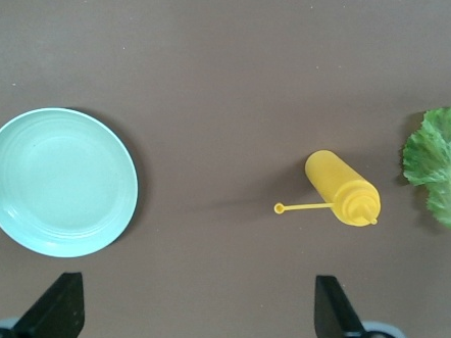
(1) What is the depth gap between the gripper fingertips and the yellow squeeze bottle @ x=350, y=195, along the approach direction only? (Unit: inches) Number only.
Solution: 8.6
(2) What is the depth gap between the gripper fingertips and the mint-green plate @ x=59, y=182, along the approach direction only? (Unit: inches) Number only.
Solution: 14.1
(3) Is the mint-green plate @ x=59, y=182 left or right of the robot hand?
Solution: left
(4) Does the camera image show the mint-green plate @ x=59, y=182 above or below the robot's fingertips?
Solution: above
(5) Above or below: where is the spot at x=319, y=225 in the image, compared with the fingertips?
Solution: above
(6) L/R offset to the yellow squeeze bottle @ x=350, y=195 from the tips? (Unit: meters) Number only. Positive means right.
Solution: +0.131
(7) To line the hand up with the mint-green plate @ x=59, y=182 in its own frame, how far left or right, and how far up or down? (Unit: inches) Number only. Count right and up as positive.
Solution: [-8.3, -1.4]
